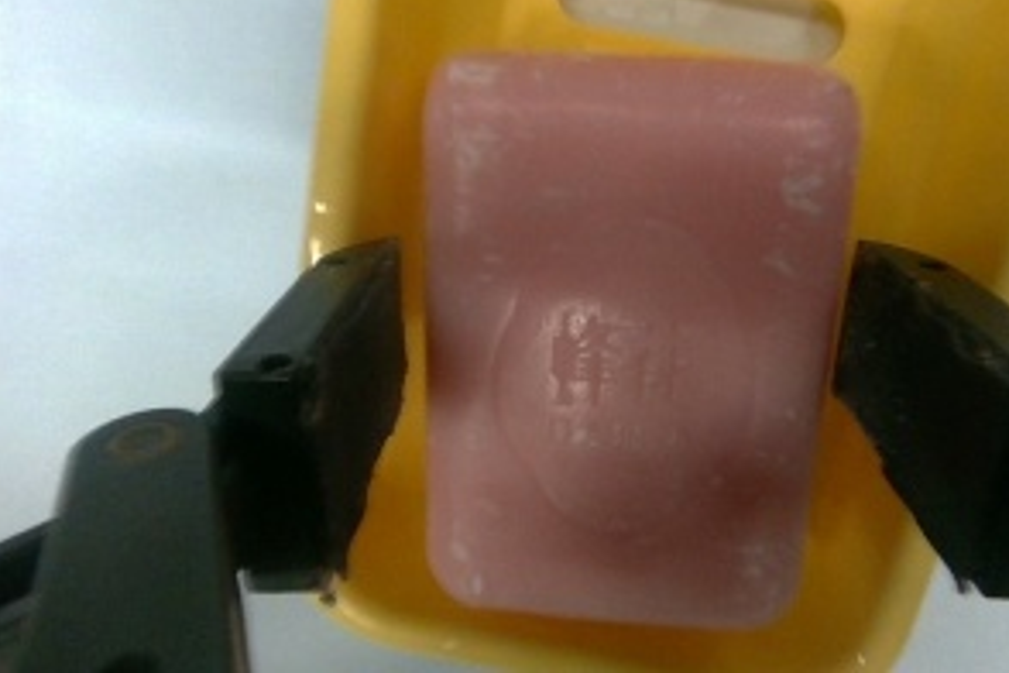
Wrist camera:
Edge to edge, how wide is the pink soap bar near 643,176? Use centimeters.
Looks like 4.2 centimeters.
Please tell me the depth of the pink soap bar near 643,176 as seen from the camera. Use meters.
I'd estimate 0.074 meters.
